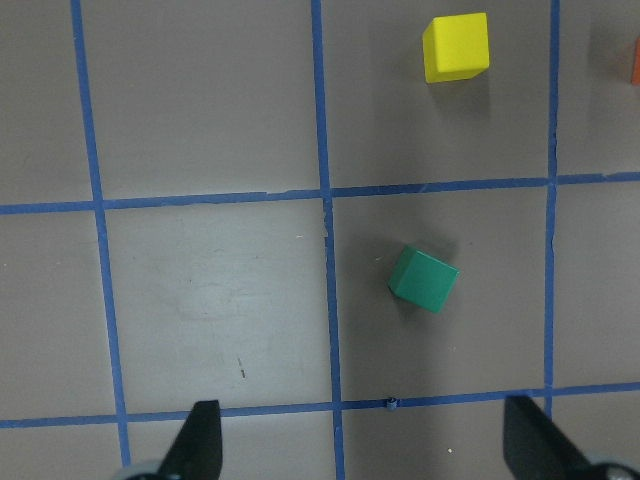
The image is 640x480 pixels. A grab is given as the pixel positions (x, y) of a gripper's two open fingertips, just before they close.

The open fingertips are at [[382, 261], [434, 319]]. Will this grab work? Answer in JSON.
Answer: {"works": true}

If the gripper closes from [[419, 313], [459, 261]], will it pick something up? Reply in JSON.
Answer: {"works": true}

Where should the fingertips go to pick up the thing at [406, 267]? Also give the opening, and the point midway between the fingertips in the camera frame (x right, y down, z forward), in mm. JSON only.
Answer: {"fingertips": [[401, 307], [437, 245]], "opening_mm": 76, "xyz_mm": [100, 39, 487]}

